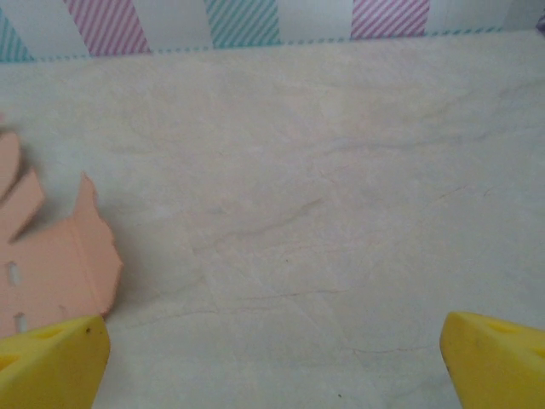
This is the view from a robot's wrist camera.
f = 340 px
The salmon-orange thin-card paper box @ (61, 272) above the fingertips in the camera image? Yes.
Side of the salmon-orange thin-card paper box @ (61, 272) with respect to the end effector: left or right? Left, I think.
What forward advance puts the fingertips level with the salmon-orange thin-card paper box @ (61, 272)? Something like 4.3 in.
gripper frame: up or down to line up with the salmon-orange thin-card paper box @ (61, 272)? Move down.
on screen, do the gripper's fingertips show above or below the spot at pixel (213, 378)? The gripper's fingertips appear above the spot at pixel (213, 378) in the 2D image.
